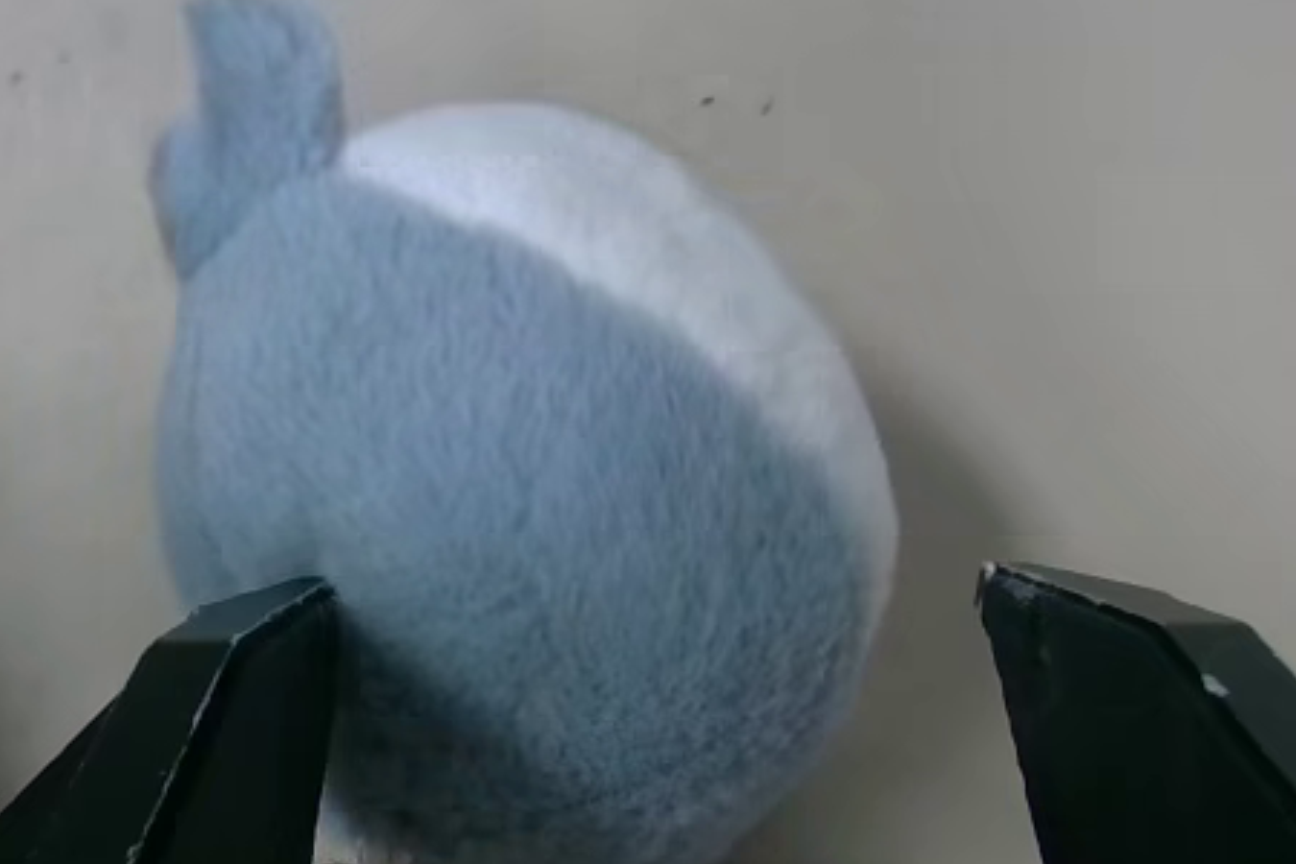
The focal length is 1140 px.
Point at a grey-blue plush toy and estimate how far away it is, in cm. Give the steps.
Position in the image: (496, 381)
Endpoints: (171, 366), (870, 635)
Apparent size = √((870 - 171)² + (635 - 366)²) = 749 px
Real size ≈ 6.5 cm
Distance = focal length × real size / apparent size = 1140 × 6.5 / 749 = 9.9 cm
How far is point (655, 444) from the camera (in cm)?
8.9
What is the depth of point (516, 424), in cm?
9.0
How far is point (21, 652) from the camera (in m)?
0.153
